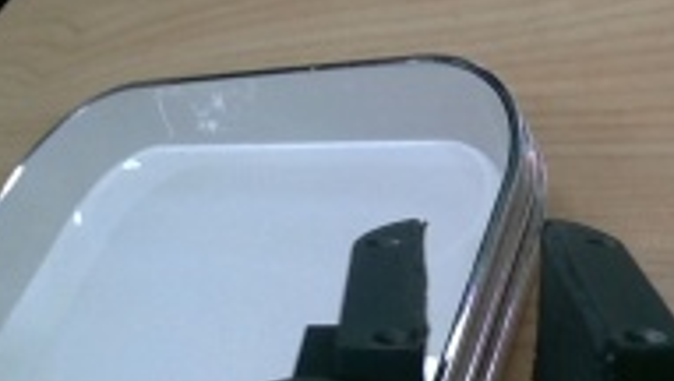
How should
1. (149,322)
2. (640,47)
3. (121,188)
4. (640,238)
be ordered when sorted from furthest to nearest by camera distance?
(121,188)
(149,322)
(640,47)
(640,238)

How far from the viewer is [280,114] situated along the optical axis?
197 mm

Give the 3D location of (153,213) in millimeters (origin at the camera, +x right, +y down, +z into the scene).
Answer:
(-49, 7, 216)

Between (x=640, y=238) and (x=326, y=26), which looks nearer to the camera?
(x=640, y=238)

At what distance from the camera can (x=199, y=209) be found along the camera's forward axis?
0.680 feet

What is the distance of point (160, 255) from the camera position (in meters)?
0.20

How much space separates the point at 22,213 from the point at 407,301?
16.6cm

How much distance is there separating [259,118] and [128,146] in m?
0.05

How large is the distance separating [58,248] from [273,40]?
0.09 metres

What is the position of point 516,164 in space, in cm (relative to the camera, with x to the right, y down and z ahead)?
(2.9, -0.4, 12.0)

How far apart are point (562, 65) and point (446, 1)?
0.166 ft

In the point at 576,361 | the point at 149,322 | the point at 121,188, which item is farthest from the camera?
the point at 121,188

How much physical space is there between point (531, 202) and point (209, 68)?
0.536 feet

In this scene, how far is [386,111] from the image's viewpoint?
6.94 inches

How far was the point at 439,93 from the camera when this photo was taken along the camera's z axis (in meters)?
0.16

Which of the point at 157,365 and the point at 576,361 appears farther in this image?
the point at 157,365

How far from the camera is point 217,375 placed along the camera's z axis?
0.559 feet

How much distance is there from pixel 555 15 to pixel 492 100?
0.206ft

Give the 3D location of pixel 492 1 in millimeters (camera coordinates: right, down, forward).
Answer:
(43, -51, 208)

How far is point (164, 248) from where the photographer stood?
20.5 centimetres

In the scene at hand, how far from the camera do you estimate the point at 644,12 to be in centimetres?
17.6

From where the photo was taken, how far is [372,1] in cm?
23.9

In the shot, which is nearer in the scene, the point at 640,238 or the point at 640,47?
the point at 640,238
